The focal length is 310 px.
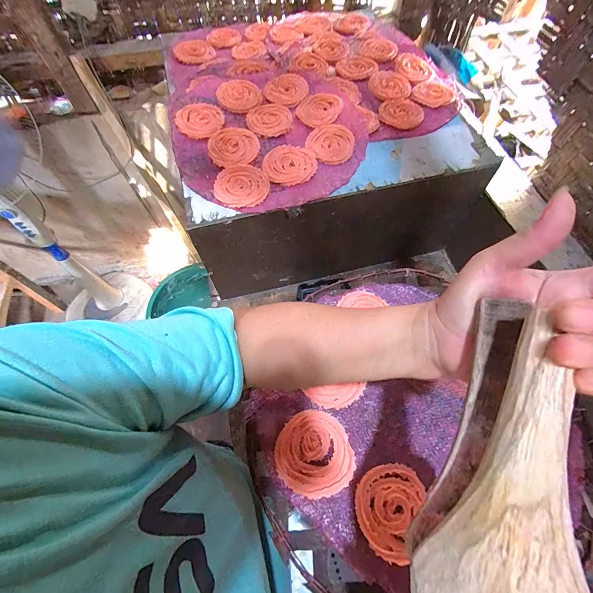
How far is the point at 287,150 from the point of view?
520 mm

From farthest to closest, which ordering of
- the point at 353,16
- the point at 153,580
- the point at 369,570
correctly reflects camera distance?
the point at 353,16 → the point at 369,570 → the point at 153,580

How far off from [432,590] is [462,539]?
0.093 ft

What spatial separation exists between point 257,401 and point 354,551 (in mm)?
172

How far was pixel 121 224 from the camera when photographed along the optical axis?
1.349 m

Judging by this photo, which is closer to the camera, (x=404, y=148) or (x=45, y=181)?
(x=404, y=148)

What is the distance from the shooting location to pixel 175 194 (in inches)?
49.42

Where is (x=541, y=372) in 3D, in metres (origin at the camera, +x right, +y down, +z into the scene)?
(0.114, 0.035, 0.144)

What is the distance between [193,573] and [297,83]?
2.347 feet

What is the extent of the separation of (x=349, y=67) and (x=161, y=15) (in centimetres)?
63.8

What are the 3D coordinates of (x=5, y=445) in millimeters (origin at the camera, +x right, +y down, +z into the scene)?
(-145, 74, 154)

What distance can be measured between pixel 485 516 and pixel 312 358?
14.7 cm

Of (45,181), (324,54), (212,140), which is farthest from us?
(45,181)

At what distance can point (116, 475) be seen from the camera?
19.2 cm

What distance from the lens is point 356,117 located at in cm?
55.2

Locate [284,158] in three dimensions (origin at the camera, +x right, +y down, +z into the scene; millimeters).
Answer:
(-21, -229, 513)

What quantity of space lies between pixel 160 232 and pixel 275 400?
1.299 meters

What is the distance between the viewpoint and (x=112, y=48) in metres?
0.871

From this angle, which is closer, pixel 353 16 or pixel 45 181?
pixel 353 16

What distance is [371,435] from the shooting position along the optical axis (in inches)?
14.00

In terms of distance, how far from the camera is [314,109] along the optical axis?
0.560 metres

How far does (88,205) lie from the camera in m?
1.212

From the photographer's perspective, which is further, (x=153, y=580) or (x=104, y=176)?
(x=104, y=176)
